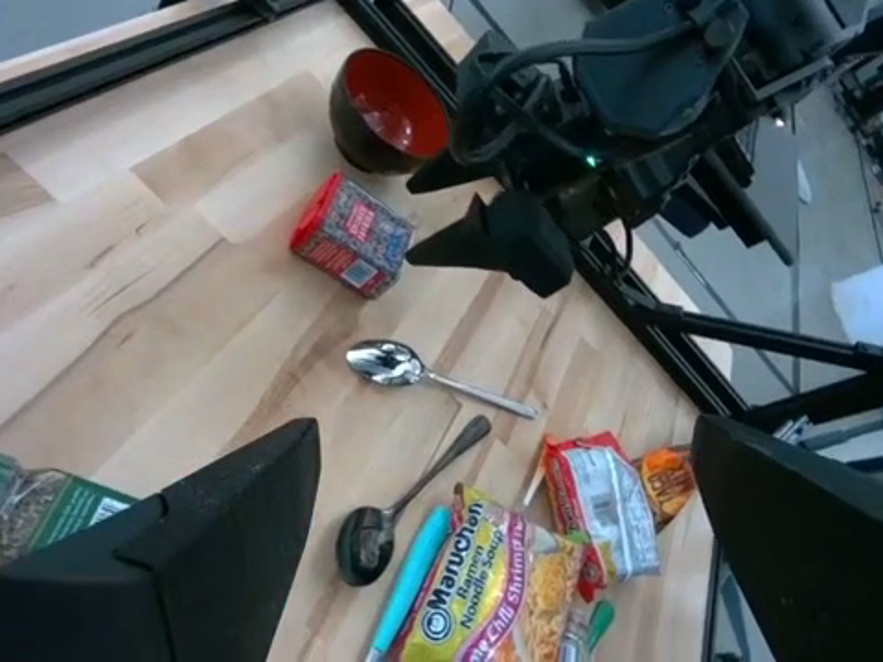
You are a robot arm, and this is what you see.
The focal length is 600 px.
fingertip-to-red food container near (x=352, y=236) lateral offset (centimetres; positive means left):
8.9
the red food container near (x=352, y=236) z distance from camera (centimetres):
45.5
